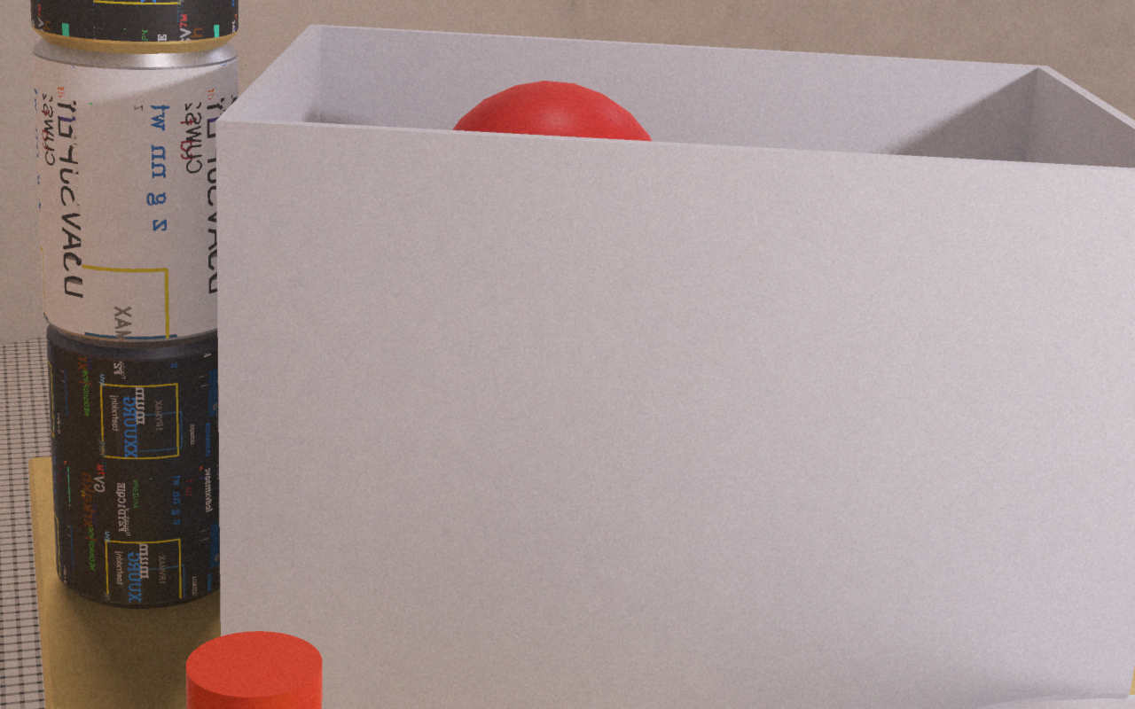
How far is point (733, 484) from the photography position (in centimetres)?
54.8

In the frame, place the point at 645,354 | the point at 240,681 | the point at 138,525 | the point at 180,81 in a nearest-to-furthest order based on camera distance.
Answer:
the point at 240,681
the point at 645,354
the point at 180,81
the point at 138,525

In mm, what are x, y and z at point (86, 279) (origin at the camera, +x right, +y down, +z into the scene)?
(-176, -27, 634)

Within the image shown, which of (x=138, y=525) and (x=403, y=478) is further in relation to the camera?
(x=138, y=525)

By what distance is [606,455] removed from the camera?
0.545m

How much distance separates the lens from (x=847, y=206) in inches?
20.43

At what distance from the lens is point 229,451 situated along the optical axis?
0.544 metres

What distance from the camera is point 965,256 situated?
52.4 cm

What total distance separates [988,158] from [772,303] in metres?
0.224

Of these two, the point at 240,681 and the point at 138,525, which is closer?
the point at 240,681

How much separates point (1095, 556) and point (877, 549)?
0.070 meters

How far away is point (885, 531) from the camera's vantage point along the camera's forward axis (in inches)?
21.79

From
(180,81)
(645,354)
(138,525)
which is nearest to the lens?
(645,354)

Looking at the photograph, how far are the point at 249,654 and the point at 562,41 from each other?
0.370 meters

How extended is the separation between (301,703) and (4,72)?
312.6 centimetres

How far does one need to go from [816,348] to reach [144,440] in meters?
0.270

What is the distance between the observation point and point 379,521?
55.2cm

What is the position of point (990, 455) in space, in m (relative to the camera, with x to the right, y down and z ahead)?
(0.133, 0.032, 0.545)

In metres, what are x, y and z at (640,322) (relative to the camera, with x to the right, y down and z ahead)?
(0.022, -0.010, 0.531)

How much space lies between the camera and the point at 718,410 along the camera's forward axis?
540 millimetres

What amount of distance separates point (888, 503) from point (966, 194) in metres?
0.102

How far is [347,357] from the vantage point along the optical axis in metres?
0.534

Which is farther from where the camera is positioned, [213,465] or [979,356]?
[213,465]
